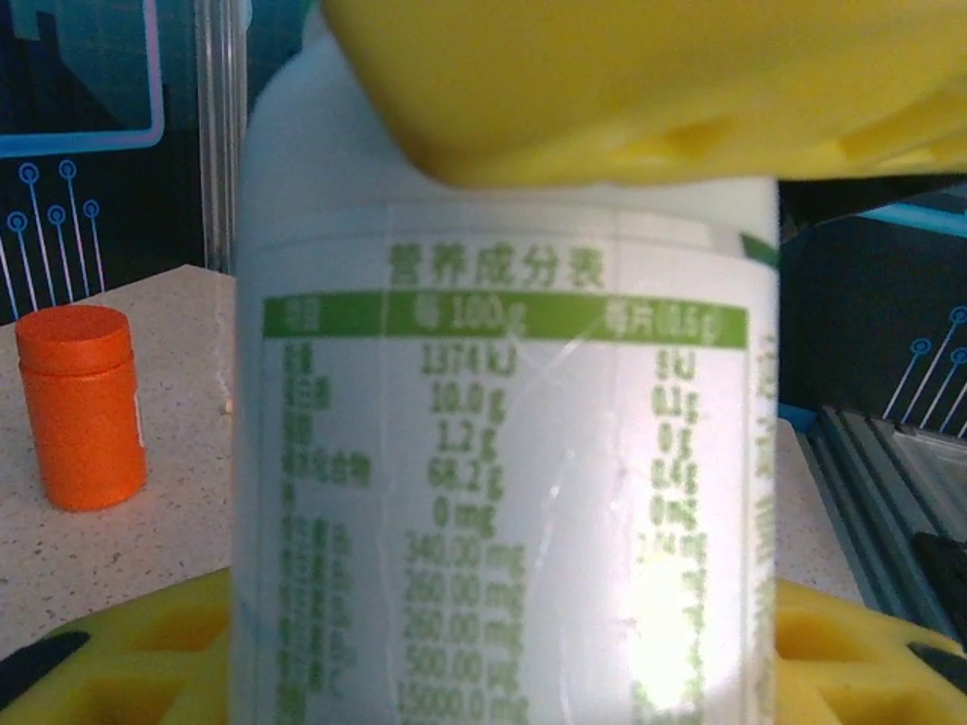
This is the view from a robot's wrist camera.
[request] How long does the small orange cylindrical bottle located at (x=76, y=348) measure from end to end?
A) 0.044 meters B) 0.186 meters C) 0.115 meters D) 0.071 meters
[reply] C
